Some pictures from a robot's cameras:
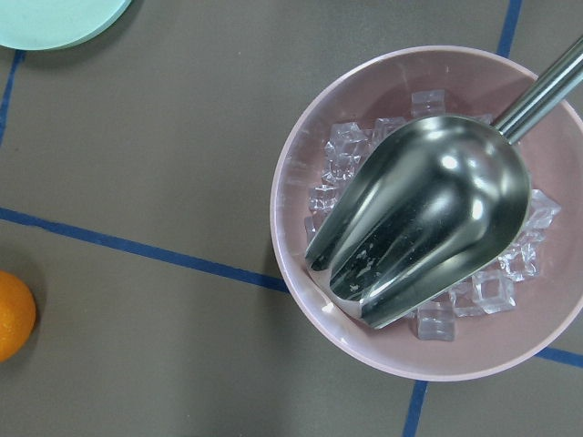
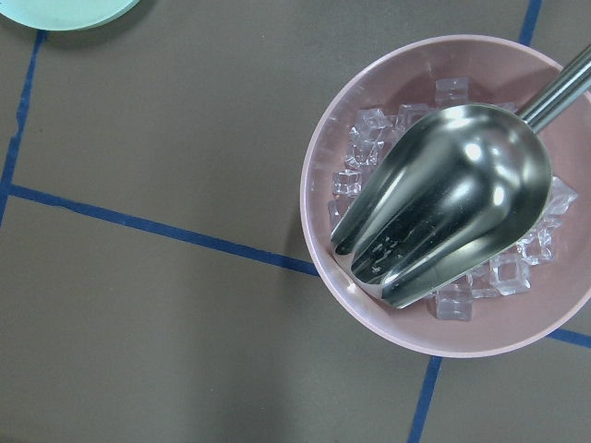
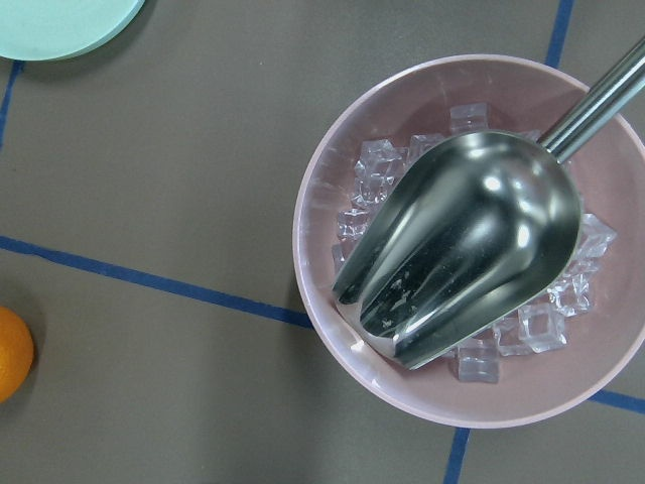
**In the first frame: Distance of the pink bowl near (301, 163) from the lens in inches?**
11.3 inches

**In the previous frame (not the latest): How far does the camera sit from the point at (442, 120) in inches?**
10.3 inches

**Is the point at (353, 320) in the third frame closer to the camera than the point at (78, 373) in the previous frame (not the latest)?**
Yes

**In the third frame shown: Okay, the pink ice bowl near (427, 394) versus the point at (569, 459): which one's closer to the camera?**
The pink ice bowl near (427, 394)

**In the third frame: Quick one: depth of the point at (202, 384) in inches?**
13.8 inches

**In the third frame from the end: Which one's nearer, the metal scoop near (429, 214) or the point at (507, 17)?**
The metal scoop near (429, 214)

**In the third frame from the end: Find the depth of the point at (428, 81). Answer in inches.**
11.2 inches

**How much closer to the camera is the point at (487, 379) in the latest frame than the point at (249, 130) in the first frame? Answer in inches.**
2.7 inches

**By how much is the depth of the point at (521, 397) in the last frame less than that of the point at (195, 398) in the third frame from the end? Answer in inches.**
3.2 inches

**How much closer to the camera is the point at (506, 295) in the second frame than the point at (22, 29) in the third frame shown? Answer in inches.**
2.2 inches

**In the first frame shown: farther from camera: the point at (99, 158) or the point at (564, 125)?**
The point at (99, 158)

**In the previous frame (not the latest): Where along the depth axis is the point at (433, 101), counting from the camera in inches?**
12.6 inches

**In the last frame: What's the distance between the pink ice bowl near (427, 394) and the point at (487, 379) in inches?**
1.7 inches

